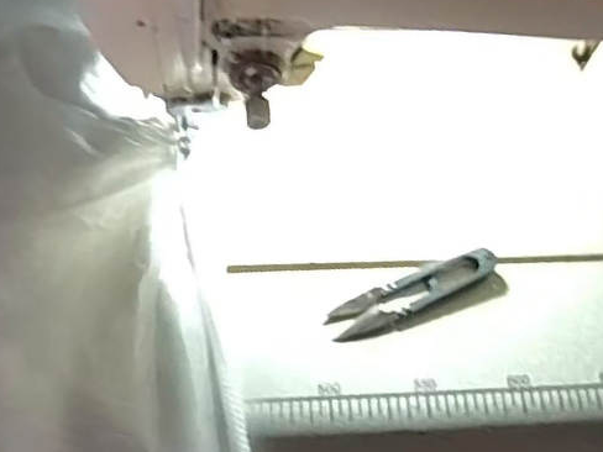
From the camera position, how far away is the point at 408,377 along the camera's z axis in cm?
40.6

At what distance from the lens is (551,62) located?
20.55 inches

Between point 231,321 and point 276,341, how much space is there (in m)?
0.026

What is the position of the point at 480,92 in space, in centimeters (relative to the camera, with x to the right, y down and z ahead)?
(12.6, -9.6, 53.4)

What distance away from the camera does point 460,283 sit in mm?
430

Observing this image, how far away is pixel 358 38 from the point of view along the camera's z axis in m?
0.545

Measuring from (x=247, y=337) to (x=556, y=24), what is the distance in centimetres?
21.8

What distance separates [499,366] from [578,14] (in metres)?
0.191

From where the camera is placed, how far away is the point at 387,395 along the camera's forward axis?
40.0cm

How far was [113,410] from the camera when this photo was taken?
35.1 cm

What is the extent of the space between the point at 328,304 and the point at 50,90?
0.197m

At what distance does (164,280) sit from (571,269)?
0.768ft

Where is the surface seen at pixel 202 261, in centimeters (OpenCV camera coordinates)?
(-5.7, 1.9, 42.1)

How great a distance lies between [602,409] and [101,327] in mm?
264

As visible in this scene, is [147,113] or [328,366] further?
[147,113]

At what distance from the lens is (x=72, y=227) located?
14.83 inches

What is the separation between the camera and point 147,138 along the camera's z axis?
17.42 inches

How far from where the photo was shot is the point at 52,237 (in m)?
0.365

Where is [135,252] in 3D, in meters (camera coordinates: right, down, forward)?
(-0.090, 0.014, 0.400)
